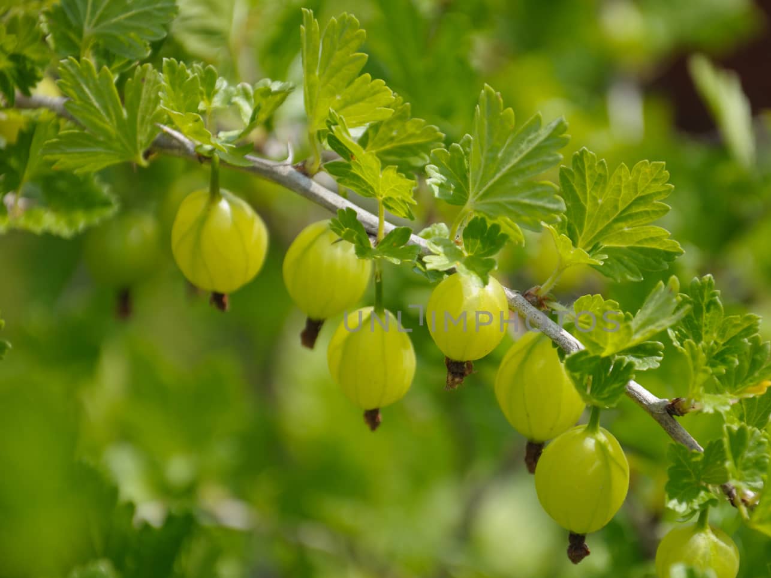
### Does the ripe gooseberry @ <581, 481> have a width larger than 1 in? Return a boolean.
false

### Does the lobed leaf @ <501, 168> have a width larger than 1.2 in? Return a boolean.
false

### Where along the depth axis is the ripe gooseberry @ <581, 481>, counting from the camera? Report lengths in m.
0.170 m

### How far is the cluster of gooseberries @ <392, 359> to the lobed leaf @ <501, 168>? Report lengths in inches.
1.4 in

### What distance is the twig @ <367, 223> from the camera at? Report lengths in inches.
7.1 in

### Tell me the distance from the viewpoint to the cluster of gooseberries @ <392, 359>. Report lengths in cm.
18.1 cm

